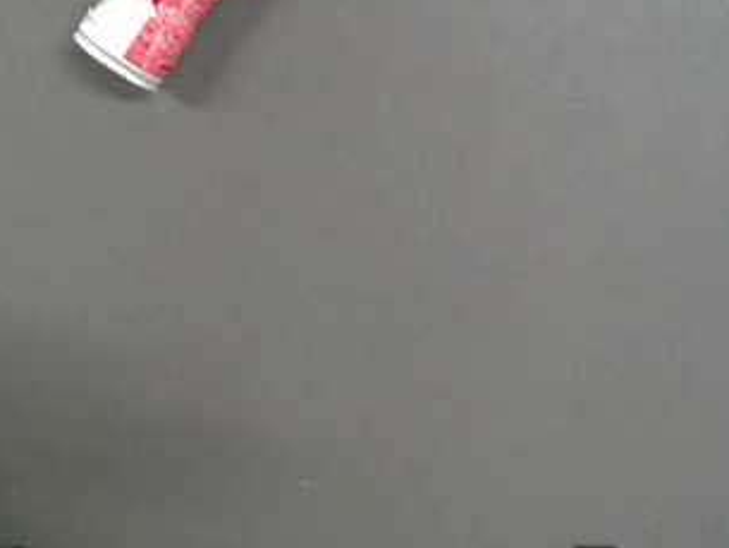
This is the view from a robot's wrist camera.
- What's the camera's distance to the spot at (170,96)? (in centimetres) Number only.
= 51.4
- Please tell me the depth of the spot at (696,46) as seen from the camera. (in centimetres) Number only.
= 51.9
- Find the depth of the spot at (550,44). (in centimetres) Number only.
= 51.6
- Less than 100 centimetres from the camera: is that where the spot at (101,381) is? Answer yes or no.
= Yes.
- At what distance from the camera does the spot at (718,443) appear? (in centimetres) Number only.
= 56.4
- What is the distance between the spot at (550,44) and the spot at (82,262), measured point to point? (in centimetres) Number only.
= 29.5
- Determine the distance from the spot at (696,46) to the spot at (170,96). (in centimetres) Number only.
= 29.8
